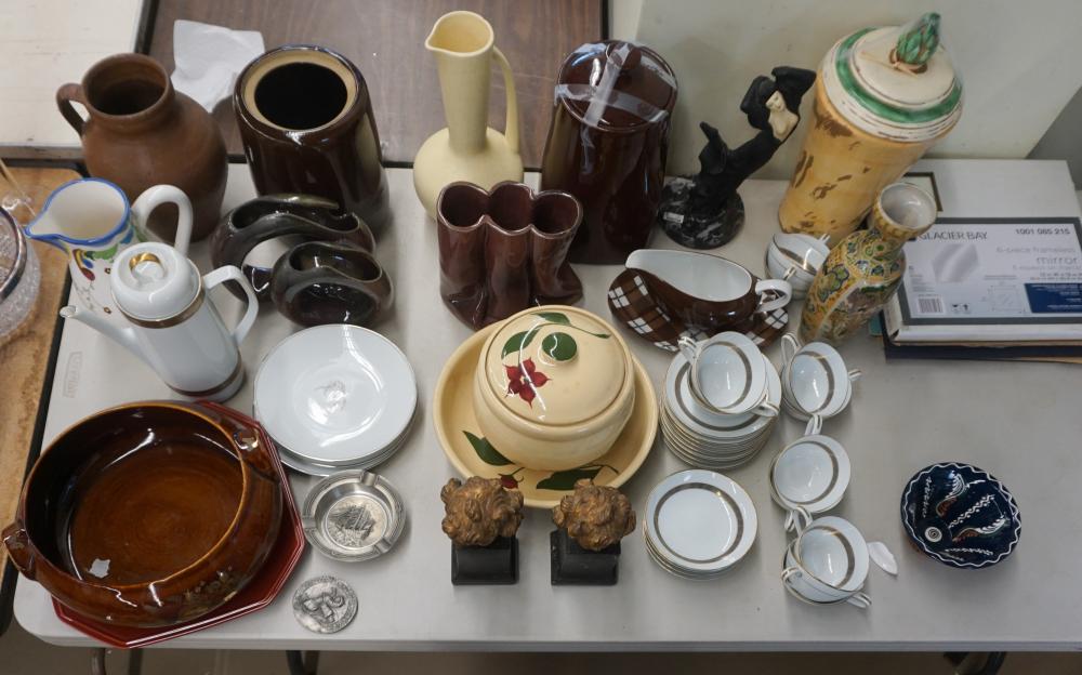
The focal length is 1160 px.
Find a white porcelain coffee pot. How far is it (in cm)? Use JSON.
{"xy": [175, 320], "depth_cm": 118.9}
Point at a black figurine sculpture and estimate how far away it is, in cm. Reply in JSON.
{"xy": [729, 168], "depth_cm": 136.2}
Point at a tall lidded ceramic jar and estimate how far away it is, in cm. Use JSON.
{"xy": [869, 123], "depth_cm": 128.1}
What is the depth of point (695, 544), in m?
1.262
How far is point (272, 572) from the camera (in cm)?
123.6
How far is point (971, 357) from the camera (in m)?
1.406
